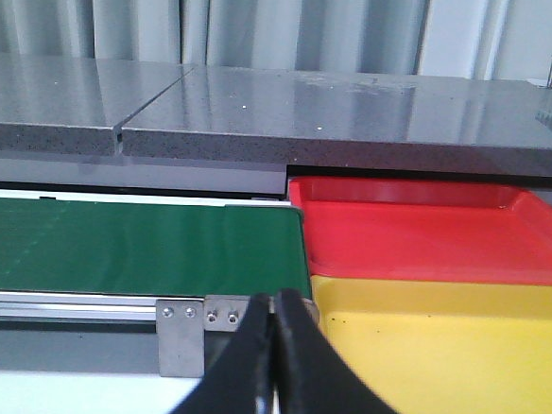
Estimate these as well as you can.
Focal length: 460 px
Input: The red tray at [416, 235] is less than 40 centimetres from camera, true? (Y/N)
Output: N
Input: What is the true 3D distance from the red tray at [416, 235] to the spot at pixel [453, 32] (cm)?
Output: 78
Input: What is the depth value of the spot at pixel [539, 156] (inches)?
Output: 24
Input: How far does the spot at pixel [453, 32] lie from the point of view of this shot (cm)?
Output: 114
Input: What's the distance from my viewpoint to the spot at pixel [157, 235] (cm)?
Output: 40
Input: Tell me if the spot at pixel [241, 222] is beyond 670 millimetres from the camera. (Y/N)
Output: N
